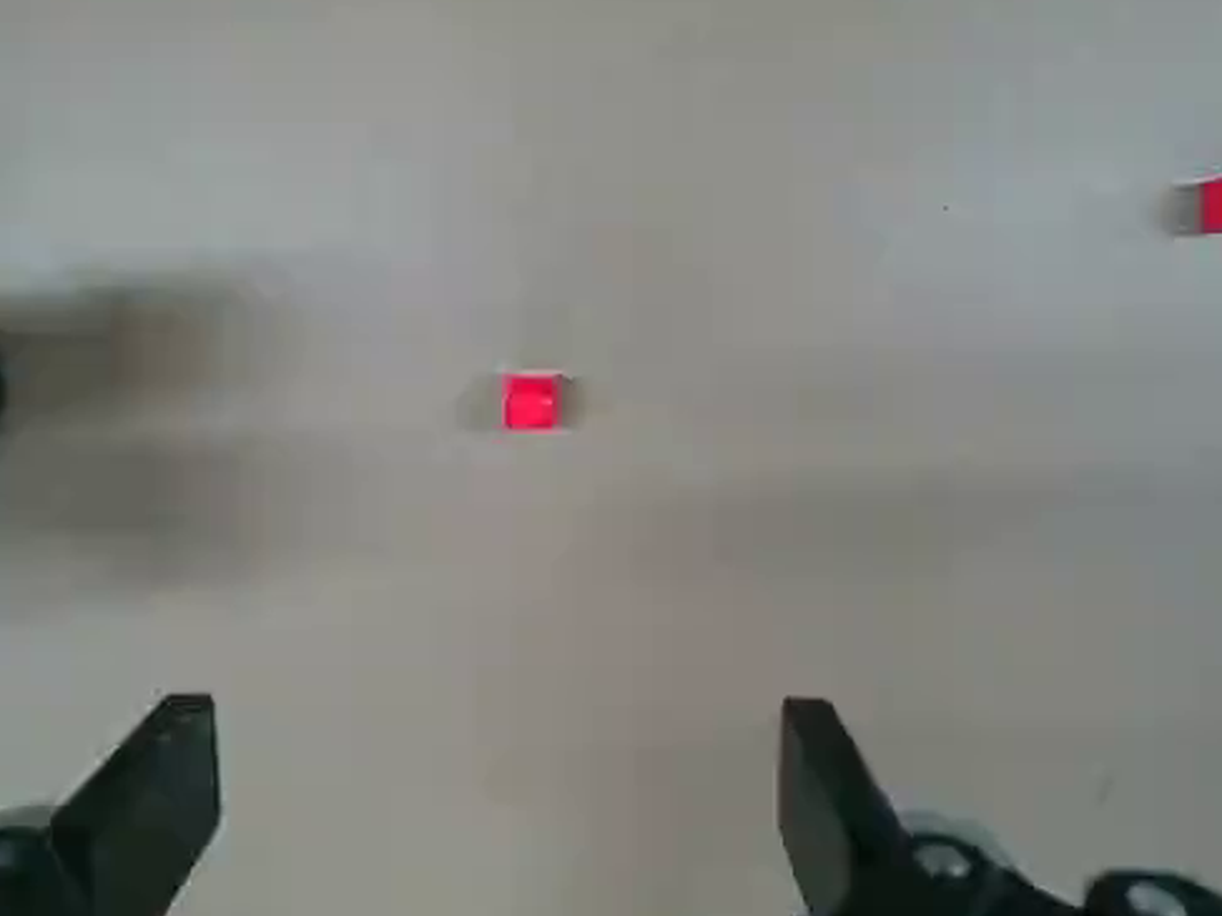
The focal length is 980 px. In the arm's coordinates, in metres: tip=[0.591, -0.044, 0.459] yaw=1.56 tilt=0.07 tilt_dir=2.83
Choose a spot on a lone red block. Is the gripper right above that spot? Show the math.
Lone red block: at (535, 402)
Going straight down, the gripper lands at: (539, 437)
Gap right in the image: about -0.002 m
Gap up in the image: about 0.024 m
Image right, in the arm's axes = (cos(yaw), sin(yaw)) = (cos(1.56), sin(1.56)) = (0.011, 1.000)
Image up, in the arm's axes = (-sin(yaw), cos(yaw)) = (-1.000, 0.011)
Move = gap right * image right + gap up * image up = -0.002 * (0.011, 1.000) + 0.024 * (-1.000, 0.011) = (-0.024, -0.002) m
New position = tip + move = (0.591, -0.044) + (-0.024, -0.002) = (0.567, -0.046) m
Distance to move = sqrt((-0.024)^2 + (-0.002)^2) = 0.024 m
Lined up (within 0.02 m)? 0.024 >= 0.02, so no
